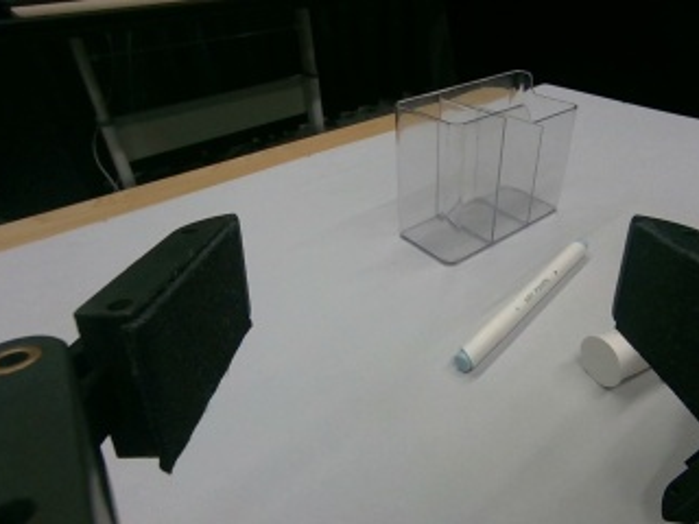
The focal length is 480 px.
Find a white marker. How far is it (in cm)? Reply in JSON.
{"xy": [503, 322], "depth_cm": 27.0}
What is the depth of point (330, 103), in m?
2.50
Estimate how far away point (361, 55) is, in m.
2.49
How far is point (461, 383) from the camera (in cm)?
24.9
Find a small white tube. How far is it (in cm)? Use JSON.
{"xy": [612, 363], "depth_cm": 23.2}
